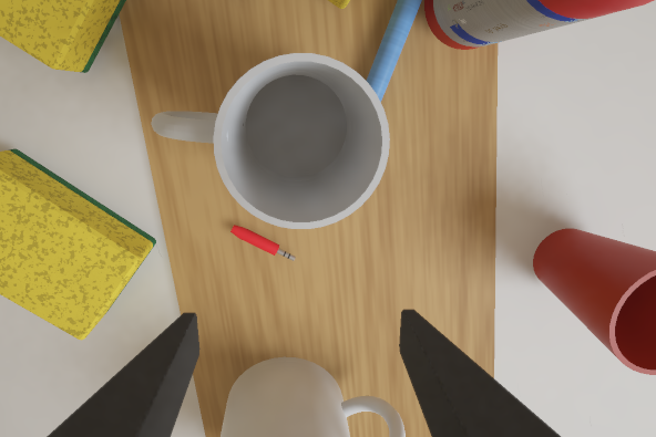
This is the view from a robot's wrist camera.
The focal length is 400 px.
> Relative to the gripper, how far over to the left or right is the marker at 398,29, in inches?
right 2.3
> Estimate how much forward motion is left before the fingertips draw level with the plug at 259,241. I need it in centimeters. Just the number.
14.1
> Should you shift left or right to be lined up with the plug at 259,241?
left
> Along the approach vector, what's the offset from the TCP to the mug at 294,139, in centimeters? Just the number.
14.7
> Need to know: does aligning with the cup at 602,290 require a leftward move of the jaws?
no
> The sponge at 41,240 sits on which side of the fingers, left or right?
left
